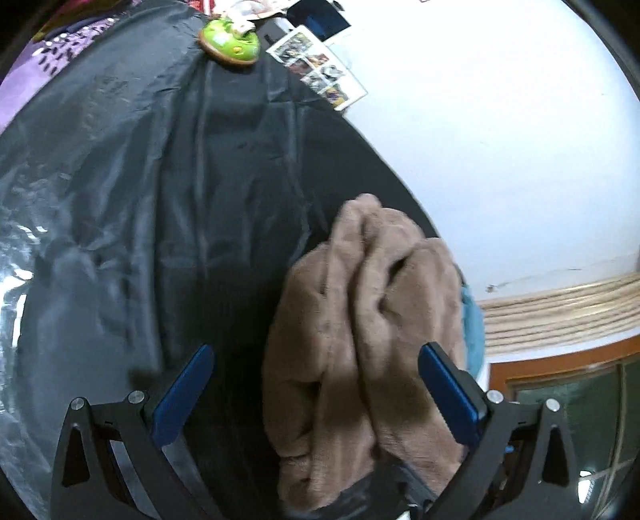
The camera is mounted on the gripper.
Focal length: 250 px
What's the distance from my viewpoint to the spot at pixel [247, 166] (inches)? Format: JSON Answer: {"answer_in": 8.8}
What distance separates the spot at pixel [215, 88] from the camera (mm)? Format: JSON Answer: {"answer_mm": 199}
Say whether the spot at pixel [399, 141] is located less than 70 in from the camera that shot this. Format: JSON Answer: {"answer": true}
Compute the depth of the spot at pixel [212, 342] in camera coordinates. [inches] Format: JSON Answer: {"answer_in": 6.6}
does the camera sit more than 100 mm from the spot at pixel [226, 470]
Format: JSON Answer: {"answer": true}
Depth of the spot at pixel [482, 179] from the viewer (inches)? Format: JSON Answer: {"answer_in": 34.6}
